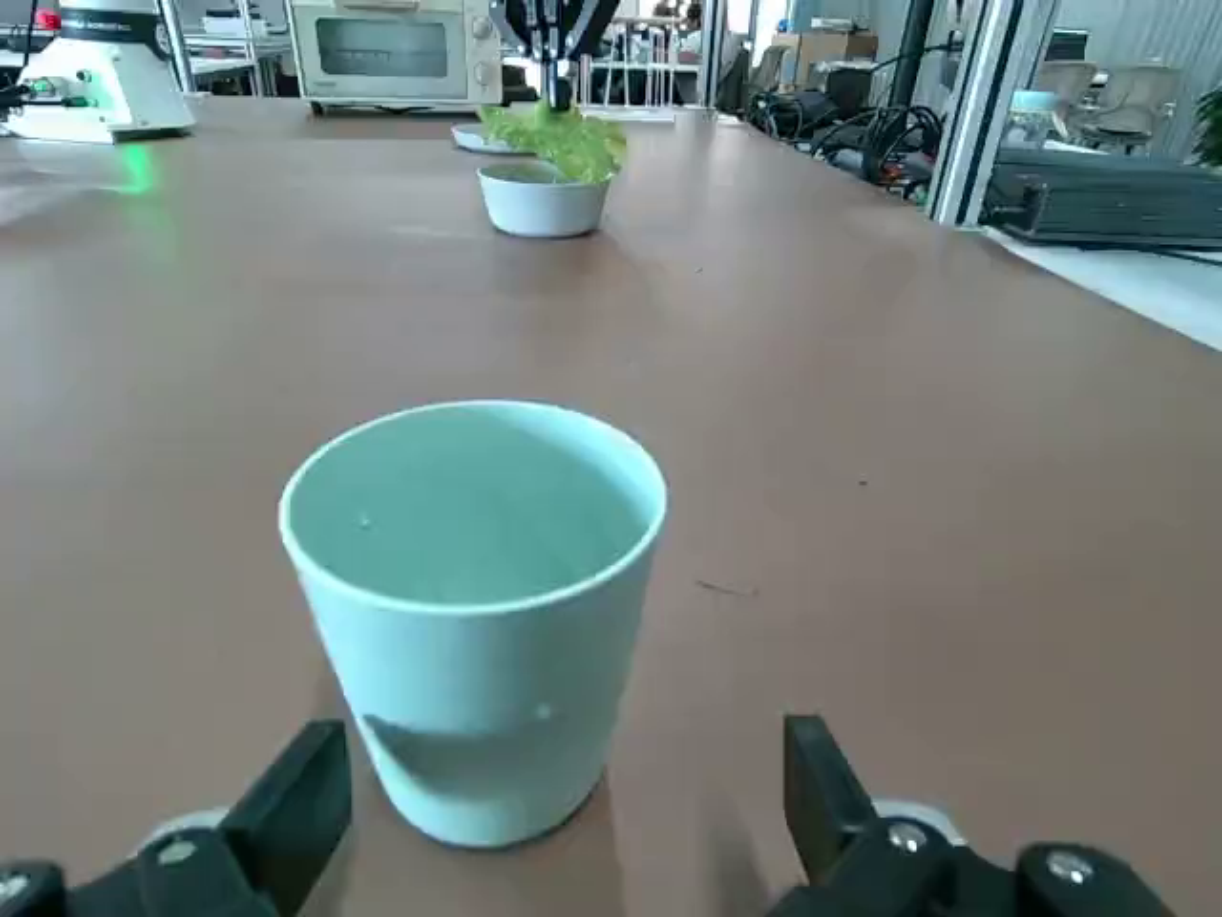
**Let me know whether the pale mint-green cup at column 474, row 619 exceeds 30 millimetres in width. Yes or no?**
Yes.

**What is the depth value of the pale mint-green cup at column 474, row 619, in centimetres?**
11.9 centimetres.

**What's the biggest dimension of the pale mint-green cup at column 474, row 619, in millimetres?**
100 millimetres.

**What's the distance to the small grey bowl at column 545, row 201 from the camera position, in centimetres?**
61.3 centimetres.

